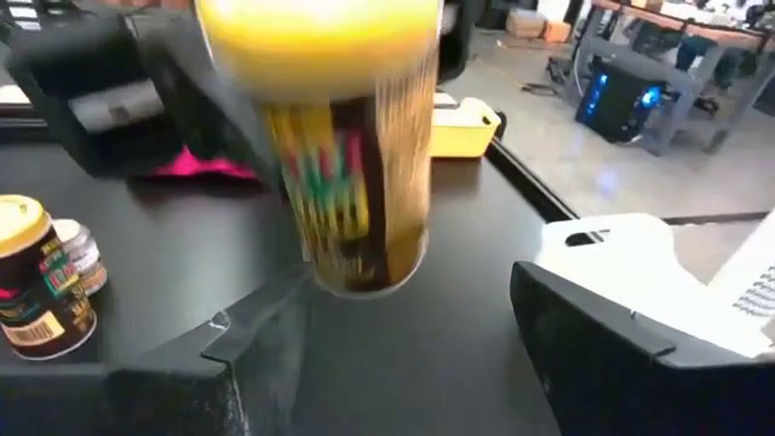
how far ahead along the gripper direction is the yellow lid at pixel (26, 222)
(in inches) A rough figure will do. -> 5 in.
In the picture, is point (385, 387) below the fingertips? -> Yes.
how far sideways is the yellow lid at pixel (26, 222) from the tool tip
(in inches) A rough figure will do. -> Left by 9 in.
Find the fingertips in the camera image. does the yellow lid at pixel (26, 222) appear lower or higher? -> Higher.
